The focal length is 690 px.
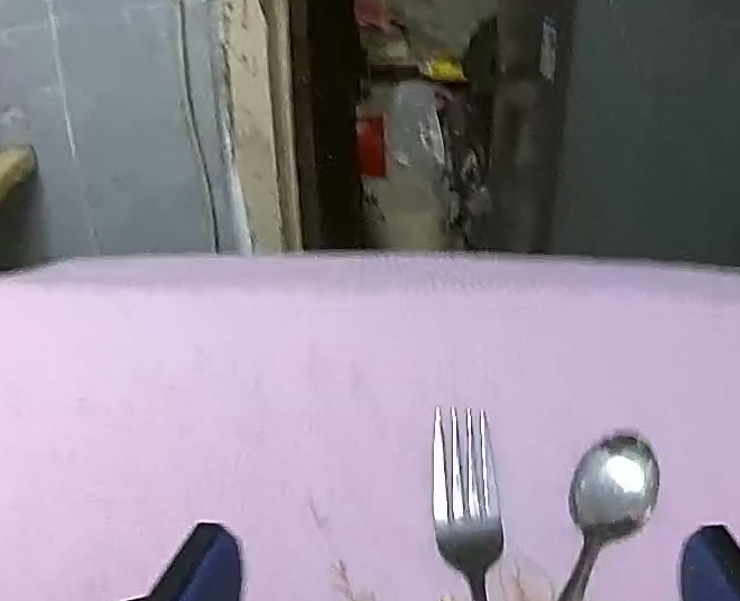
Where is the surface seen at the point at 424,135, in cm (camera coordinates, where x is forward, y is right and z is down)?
(151.7, 11.6, -37.1)

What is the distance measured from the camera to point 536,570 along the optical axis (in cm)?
22.7

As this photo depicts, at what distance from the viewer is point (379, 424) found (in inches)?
11.21

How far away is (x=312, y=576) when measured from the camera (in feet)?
0.752

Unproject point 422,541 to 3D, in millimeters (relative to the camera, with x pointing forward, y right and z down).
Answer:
(241, 18, 88)

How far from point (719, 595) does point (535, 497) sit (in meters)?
0.171

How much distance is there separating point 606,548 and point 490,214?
1.393 meters

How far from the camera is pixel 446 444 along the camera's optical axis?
27.4 centimetres

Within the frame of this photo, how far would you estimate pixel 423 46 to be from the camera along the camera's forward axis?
177.6 centimetres

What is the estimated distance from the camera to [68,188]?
64.9 cm

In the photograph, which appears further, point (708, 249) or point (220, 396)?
point (708, 249)

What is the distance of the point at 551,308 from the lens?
33.4 centimetres

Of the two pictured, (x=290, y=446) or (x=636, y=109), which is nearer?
(x=290, y=446)

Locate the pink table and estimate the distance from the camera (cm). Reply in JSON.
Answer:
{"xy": [112, 426], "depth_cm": 28.0}

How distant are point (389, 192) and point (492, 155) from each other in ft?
0.817

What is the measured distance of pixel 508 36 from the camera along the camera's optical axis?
125.4 cm

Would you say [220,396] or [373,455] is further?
[220,396]

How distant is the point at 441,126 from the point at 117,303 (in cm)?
130.3
